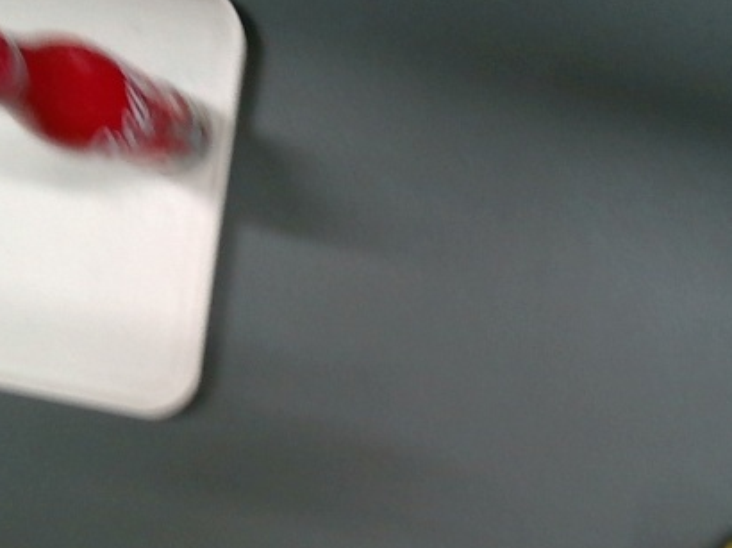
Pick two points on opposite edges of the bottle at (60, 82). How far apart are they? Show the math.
Actual span: about 4.4 cm
Opposite edges: (35, 132), (82, 41)
Span in pixels = sqrt((82 - 35)^2 + (132 - 41)^2) = 102 px
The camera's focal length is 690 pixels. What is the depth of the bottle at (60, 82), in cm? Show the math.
Depth = focal length * actual span / span in pixels = 690 * 4.4 / 102 = 29.8 cm
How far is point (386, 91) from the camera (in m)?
0.416
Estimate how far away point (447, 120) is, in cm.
41.8
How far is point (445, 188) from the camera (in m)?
0.424
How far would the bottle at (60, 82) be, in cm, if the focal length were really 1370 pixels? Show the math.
Depth = focal length * actual span / span in pixels = 1370 * 4.4 / 102 = 59.1 cm
